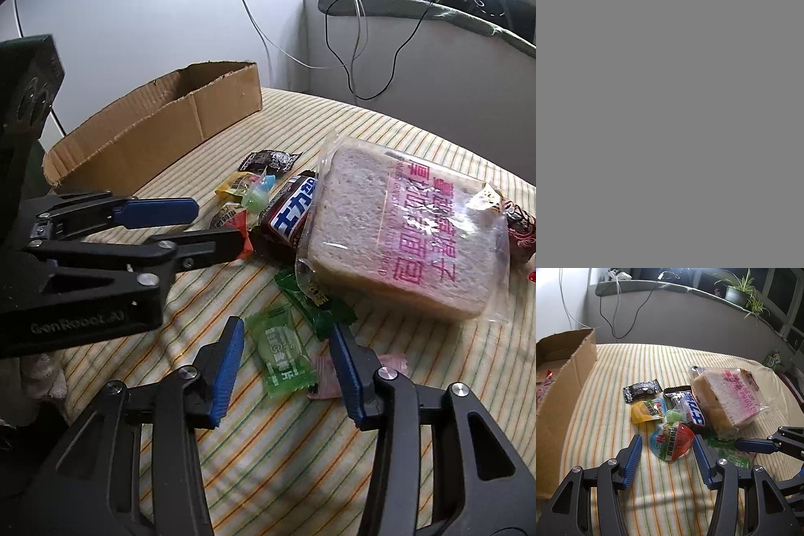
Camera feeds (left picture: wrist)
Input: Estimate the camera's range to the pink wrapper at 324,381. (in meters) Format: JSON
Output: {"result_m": 0.109}
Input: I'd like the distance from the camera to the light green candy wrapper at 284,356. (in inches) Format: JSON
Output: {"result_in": 4.6}
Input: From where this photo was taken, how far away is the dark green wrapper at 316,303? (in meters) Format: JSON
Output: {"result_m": 0.129}
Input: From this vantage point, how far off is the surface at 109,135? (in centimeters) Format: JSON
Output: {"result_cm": 27.2}
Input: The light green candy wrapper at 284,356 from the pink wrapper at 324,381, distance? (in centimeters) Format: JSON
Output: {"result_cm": 2.2}
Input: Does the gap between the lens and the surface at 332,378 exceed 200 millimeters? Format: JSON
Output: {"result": false}
